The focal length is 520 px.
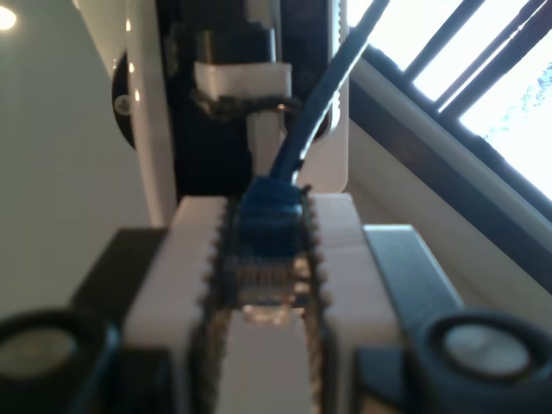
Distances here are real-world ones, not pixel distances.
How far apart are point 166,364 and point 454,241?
2851mm

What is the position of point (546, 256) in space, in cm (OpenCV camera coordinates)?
(129.2, 21.9, 251.3)

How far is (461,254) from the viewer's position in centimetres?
274.7

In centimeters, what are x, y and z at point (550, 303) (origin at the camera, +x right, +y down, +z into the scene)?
(133.3, 44.6, 255.3)

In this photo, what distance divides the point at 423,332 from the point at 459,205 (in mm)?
2838

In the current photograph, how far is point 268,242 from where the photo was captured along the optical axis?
10.9 centimetres

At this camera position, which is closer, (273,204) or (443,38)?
(273,204)

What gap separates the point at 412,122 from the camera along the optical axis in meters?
2.801

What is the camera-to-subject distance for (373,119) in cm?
290.5

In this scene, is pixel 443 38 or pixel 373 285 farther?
pixel 443 38

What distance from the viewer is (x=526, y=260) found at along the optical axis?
2588 millimetres

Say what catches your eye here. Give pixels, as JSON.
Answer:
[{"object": "blue cable", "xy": [332, 86]}, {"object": "clear plug", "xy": [266, 278]}]

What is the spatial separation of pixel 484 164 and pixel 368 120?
0.650m

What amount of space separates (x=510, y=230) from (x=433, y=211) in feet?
1.244

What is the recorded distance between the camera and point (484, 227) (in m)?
2.687

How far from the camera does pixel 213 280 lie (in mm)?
89

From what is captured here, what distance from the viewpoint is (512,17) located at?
276.6cm

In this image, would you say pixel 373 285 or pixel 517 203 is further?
pixel 517 203
